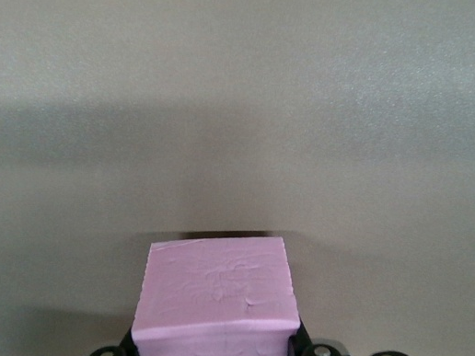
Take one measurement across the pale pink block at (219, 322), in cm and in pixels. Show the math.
Physical size ≈ 6.0 cm
Endpoints: (134, 322), (299, 322)
Apparent size = 299 - 134 = 165 px
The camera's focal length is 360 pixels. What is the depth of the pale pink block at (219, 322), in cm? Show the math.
Distance = focal length × physical size / apparent size = 360 × 6.0 / 165 = 13.1 cm
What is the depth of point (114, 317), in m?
0.200
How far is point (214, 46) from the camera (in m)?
0.170
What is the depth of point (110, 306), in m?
0.199
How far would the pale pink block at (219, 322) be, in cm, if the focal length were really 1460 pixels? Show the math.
Distance = focal length × physical size / apparent size = 1460 × 6.0 / 165 = 53.1 cm
